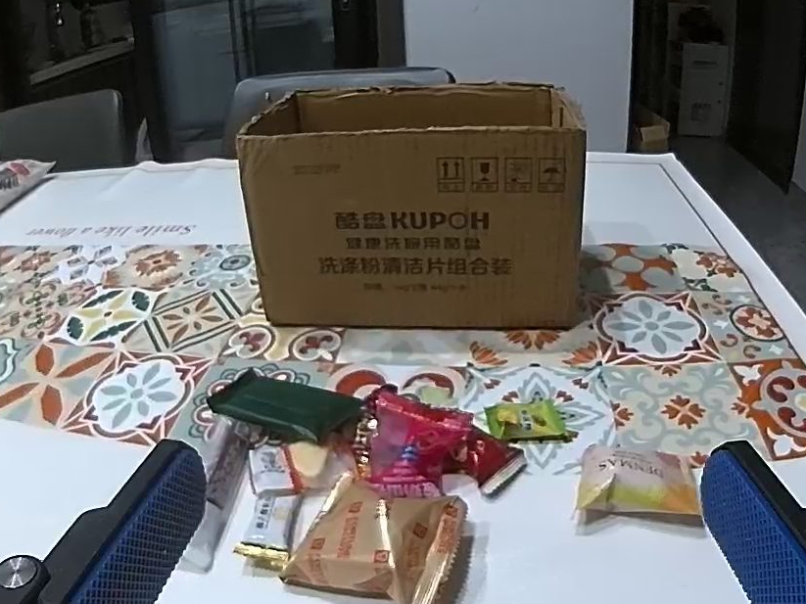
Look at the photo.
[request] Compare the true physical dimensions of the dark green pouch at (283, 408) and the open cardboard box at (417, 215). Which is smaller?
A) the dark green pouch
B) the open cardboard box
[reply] A
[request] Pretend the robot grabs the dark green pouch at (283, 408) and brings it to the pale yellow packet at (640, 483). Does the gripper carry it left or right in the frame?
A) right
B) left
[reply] A
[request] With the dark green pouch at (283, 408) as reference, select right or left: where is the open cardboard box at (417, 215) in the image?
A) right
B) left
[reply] A
